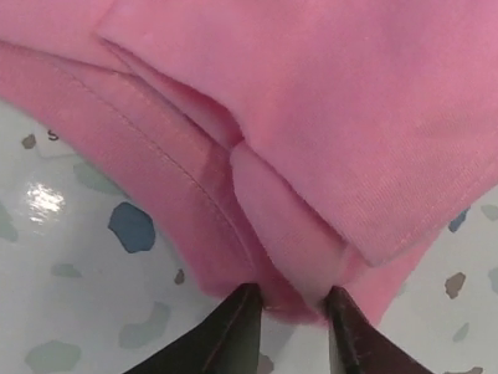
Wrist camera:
fingertip distance (the pink shirt at 411,63): 7 centimetres
